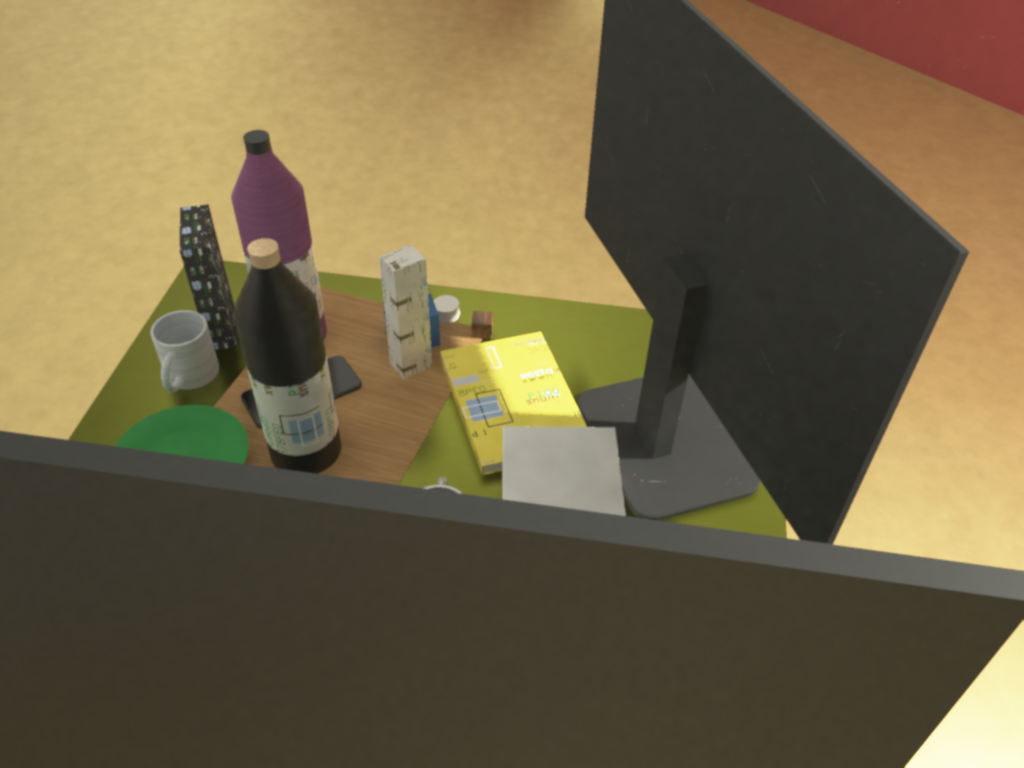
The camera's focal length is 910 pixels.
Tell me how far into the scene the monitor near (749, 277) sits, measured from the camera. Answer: about 86.3 cm
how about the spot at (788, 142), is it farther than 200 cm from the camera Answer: no
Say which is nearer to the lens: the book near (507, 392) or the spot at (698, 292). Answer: the spot at (698, 292)
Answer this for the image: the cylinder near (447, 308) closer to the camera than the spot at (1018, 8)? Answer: yes
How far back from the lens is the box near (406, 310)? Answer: about 115.2 cm
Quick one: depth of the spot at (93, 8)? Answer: about 383.6 cm
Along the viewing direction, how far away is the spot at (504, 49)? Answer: about 364.4 cm
